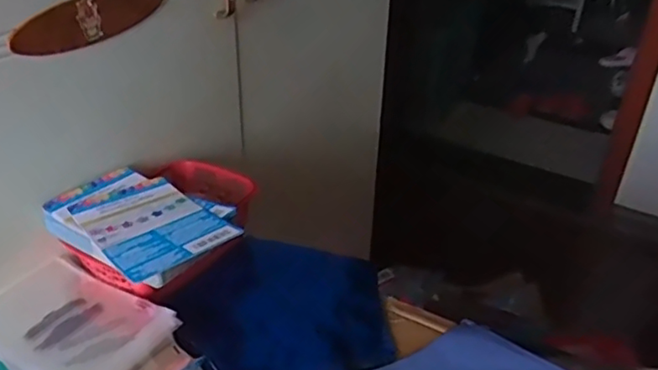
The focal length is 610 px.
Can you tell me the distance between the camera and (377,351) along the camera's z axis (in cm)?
60.2

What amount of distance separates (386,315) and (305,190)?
70.1cm

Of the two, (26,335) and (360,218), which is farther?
(360,218)

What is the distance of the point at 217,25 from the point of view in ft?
2.676

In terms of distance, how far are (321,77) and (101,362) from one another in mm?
776

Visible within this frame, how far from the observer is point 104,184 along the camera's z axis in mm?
688

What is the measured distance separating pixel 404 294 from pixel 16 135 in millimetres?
834

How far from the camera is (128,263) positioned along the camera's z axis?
553mm

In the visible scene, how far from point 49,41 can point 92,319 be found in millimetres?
284

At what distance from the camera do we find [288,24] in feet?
3.625

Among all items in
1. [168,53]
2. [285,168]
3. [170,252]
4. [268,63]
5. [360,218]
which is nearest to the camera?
[170,252]

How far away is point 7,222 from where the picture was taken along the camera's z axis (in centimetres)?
63.3

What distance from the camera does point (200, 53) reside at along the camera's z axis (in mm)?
813

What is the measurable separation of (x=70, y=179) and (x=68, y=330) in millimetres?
182

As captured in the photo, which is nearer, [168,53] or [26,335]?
[26,335]

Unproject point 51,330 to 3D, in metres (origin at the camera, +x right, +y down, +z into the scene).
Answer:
(-0.276, 0.145, 0.582)

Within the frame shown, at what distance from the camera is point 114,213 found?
63.6 cm

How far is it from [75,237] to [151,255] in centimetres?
11.2

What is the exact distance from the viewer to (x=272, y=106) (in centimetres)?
120.8

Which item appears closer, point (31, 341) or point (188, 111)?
point (31, 341)

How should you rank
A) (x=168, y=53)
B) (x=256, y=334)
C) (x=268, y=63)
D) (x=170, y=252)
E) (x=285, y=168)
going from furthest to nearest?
(x=285, y=168) → (x=268, y=63) → (x=168, y=53) → (x=256, y=334) → (x=170, y=252)

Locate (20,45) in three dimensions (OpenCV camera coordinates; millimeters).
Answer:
(-295, -134, 562)

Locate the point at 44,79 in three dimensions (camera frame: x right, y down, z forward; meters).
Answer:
(-0.312, -0.117, 0.648)
